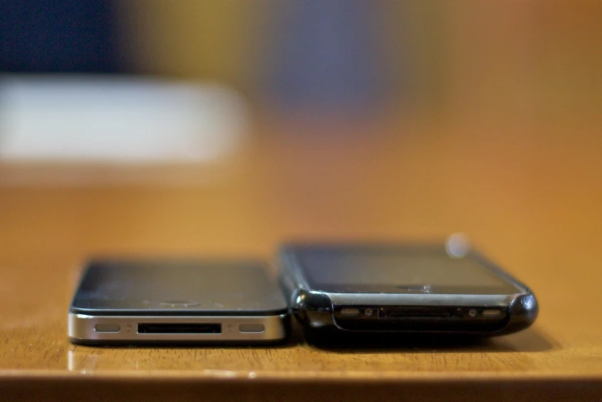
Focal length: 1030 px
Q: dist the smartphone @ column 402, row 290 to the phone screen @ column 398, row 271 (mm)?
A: Approximately 28mm
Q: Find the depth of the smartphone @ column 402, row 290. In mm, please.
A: Approximately 262mm
